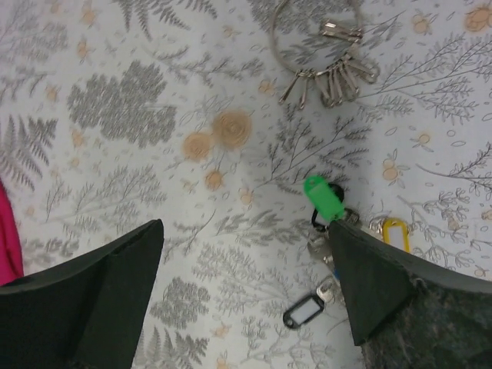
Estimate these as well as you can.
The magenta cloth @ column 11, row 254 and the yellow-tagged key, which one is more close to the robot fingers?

The yellow-tagged key

